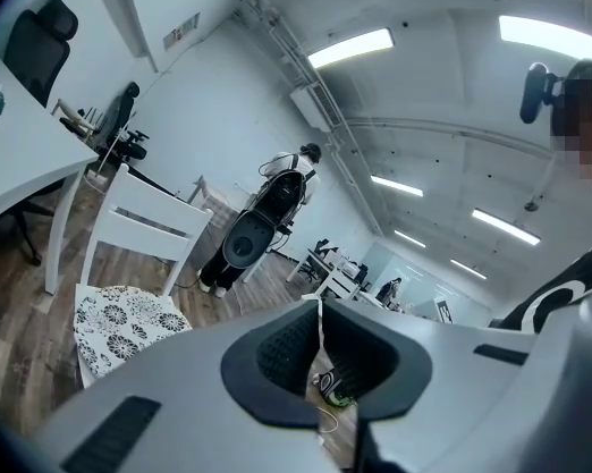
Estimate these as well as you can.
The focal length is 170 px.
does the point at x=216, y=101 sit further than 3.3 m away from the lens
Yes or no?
no
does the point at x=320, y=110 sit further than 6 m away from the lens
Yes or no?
no
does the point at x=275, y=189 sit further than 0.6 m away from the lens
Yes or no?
yes
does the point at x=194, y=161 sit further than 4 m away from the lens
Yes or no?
no
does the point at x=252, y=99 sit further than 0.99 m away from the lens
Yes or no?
yes
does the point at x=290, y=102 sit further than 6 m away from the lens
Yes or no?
no
